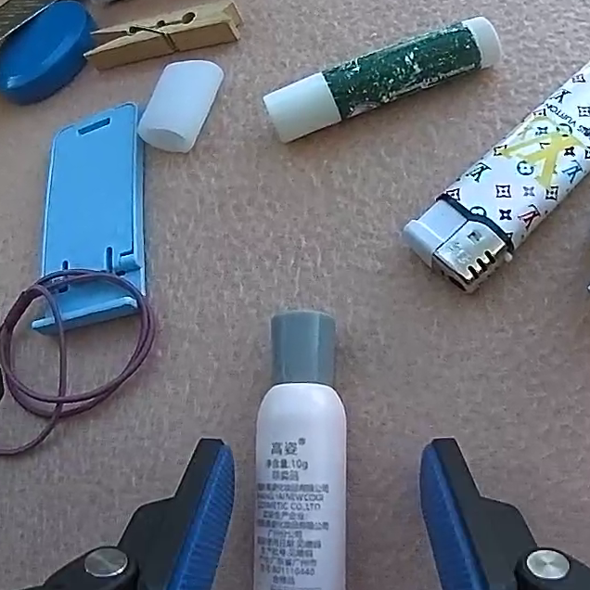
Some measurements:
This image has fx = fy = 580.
To line the blue cap at [41, 58] up horizontally with the patterned lighter in the image, which way should it slide, right or left?
1) left
2) right
2
Judging sizes from this photo as if everything were the same distance away, would you underestimate or overestimate the size of the blue cap at [41, 58] relative to the grey cap at [303, 339]?
1) overestimate
2) underestimate
2
Would a robot that believes the patterned lighter is further right than the blue cap at [41, 58] in this view be mistaken?
1) no
2) yes
1
Compared with the blue cap at [41, 58], does the grey cap at [303, 339] need the focus ring turned more toward minimum focus?
1) no
2) yes
2
